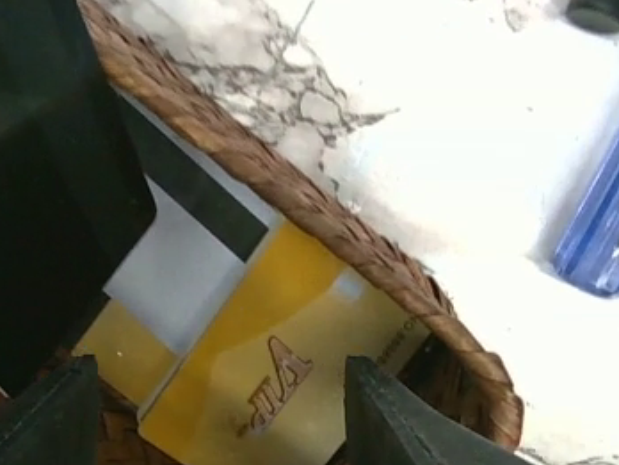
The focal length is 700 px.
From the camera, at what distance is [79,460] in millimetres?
124

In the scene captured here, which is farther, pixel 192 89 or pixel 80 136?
pixel 192 89

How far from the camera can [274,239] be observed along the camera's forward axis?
200 mm

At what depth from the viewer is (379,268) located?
0.137 meters

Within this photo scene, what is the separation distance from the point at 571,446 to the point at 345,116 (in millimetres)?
125

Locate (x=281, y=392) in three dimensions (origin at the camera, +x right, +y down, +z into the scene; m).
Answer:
(-0.008, 0.048, 0.208)

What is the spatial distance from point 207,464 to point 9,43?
0.475 ft

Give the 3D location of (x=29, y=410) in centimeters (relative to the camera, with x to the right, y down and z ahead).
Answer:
(-4.5, 2.9, 10.7)

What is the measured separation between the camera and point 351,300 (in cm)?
20.4

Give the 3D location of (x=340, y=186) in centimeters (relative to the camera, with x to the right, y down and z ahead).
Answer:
(0.9, -1.4, 21.3)

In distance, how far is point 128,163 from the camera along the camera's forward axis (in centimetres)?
14.3

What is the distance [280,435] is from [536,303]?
8.8 centimetres

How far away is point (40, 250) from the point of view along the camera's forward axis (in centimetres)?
12.4

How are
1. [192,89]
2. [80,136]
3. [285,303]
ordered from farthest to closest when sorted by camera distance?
[285,303] > [192,89] > [80,136]

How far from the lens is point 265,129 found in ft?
0.691

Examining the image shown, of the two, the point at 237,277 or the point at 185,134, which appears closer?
the point at 185,134

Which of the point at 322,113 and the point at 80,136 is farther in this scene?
the point at 322,113

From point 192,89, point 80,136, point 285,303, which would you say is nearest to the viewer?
point 80,136

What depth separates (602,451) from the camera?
22.4 cm

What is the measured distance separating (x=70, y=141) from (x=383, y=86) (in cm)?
10.9

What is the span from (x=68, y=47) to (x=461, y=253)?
136 millimetres

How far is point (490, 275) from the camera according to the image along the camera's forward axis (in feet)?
0.711

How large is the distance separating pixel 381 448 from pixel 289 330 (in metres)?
0.100
